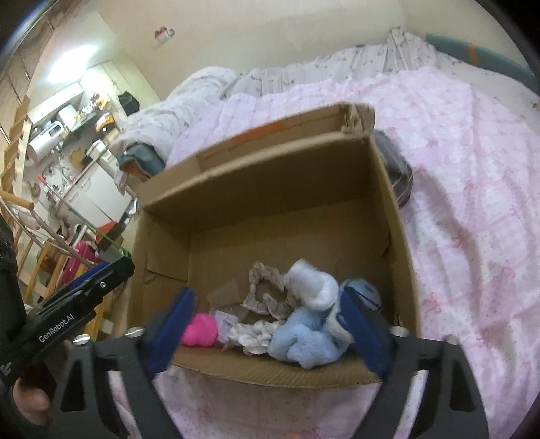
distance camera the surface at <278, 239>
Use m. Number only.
0.262
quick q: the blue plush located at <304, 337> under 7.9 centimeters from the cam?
Nope.
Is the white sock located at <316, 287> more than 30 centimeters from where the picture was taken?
Nope.
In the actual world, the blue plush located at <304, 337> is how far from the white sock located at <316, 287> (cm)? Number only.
4.1
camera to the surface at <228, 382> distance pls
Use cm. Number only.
19.3
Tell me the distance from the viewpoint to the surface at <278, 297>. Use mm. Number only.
231
